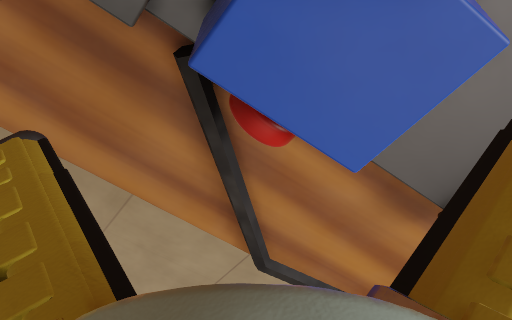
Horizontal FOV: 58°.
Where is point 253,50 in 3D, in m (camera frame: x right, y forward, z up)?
(-0.001, 0.192, 0.046)

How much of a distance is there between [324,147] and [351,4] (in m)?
0.070

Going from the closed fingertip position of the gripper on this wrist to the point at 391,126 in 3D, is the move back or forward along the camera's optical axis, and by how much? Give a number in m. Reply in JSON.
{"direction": "forward", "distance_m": 0.094}

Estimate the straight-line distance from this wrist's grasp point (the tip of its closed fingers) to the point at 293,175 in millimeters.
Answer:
206

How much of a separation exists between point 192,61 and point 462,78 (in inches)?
4.53

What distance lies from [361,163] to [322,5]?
0.083 meters

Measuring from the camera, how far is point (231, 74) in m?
0.200

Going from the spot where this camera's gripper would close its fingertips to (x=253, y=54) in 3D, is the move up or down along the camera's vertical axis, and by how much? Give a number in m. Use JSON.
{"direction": "up", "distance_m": 0.043}

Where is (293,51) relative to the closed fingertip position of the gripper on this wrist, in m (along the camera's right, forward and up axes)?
(0.010, 0.073, 0.044)

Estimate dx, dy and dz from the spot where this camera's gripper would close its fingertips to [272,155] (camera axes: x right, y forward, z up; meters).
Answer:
(0.005, 0.194, 0.002)

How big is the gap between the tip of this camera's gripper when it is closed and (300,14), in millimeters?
85

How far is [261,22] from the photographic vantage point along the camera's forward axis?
0.604 feet

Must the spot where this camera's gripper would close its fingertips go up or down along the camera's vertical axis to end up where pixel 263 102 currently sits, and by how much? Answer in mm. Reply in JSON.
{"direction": "up", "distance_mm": 24}

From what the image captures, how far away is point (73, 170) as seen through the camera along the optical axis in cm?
137.3

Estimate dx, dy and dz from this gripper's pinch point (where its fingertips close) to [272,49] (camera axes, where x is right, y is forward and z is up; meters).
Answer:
(0.001, 0.073, 0.044)

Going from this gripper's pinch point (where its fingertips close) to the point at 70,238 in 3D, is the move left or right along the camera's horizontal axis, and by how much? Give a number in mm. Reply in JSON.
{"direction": "left", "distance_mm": 39}

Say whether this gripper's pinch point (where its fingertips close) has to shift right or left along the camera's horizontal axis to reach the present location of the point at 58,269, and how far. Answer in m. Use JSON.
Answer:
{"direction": "left", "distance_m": 0.039}

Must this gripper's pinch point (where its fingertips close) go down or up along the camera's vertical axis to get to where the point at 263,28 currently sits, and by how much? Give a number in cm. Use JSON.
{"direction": "up", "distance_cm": 5.2}

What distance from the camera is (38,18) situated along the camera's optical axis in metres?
0.259

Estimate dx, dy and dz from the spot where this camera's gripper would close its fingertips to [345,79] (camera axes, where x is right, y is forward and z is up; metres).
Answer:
(0.033, 0.080, 0.033)
